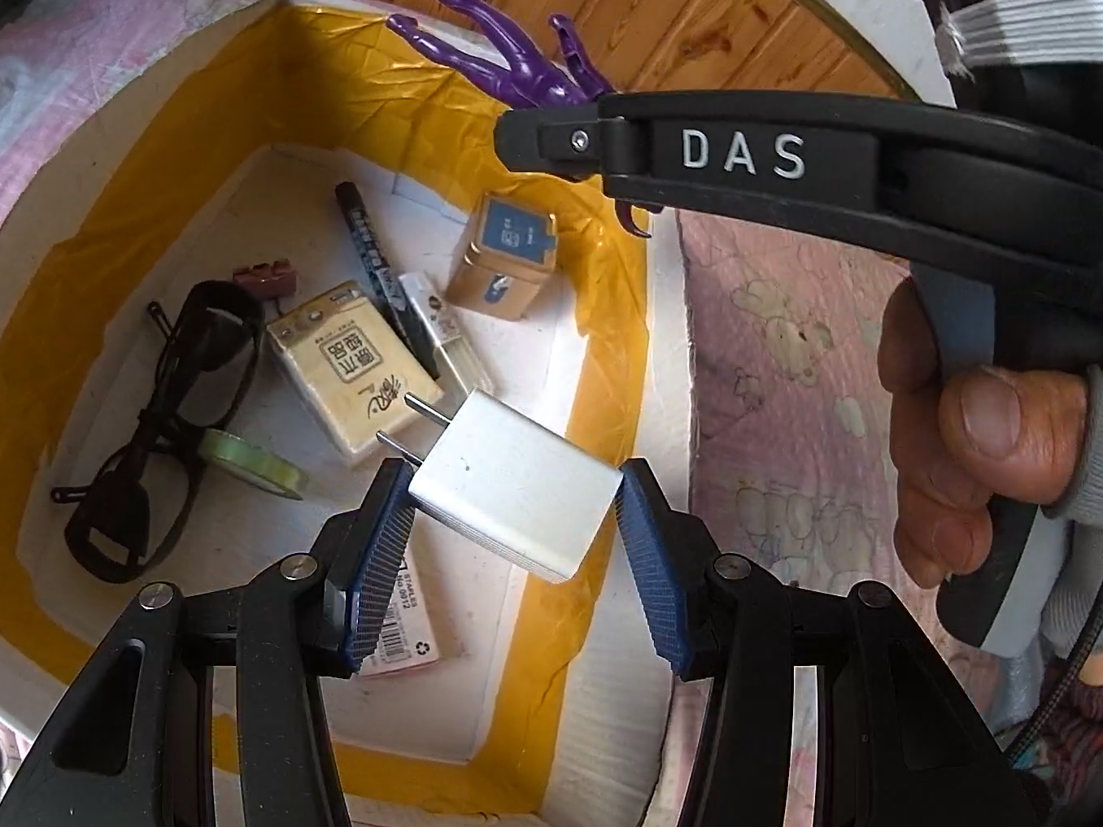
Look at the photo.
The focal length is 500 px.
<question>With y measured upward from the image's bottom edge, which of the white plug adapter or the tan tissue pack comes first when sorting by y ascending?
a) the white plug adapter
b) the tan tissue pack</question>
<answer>a</answer>
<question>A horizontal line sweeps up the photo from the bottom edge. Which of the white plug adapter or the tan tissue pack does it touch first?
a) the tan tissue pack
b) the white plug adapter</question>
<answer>b</answer>
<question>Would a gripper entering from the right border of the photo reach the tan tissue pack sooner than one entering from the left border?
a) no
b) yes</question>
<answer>a</answer>
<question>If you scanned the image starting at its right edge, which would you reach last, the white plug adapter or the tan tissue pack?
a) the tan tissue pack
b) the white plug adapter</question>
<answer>a</answer>
